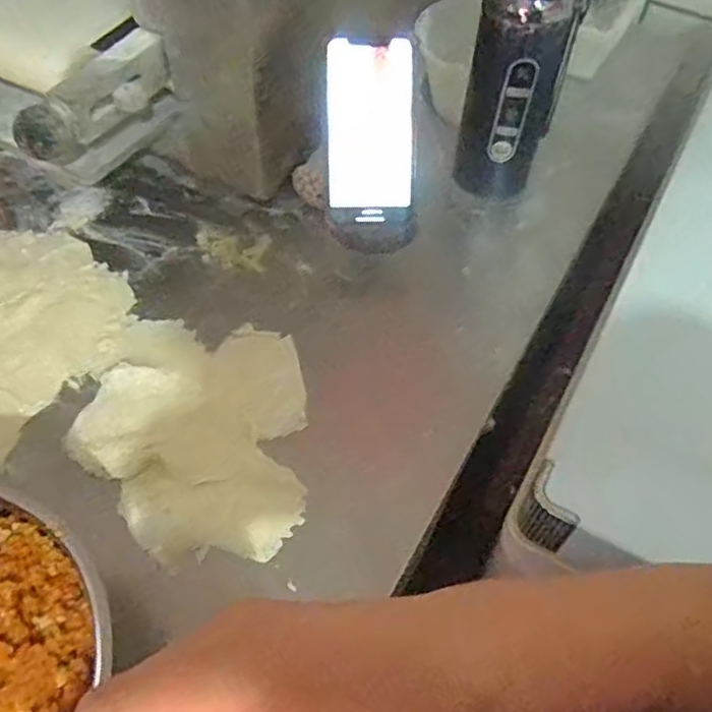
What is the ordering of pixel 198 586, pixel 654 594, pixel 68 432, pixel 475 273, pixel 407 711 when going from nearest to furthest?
pixel 407 711 → pixel 654 594 → pixel 198 586 → pixel 68 432 → pixel 475 273

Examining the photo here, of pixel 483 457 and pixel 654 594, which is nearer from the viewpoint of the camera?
pixel 654 594

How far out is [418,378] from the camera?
1.781ft

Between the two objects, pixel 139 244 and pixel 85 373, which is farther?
pixel 139 244

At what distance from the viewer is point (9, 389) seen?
51.4 centimetres

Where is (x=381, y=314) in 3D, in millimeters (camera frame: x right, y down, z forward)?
(22, -34, 570)

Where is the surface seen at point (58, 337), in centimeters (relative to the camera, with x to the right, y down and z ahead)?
(-23.6, -1.5, 53.9)

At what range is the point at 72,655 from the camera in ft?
1.107

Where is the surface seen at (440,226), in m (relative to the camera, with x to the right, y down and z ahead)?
(0.079, -0.121, 0.633)

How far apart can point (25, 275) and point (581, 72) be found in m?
0.629

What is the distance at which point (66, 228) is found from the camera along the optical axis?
613 millimetres

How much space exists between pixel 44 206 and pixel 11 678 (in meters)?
0.448

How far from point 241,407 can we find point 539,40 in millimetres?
364

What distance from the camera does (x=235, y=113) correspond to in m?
0.555

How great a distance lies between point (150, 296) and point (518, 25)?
36.4cm

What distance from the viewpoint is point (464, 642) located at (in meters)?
0.224

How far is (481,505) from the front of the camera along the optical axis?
54.7 cm

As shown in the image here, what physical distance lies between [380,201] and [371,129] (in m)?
0.057

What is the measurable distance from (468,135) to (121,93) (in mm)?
297

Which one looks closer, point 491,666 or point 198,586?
point 491,666

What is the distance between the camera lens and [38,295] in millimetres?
562

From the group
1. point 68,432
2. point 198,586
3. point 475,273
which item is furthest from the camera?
point 475,273

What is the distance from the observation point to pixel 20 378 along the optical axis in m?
0.519
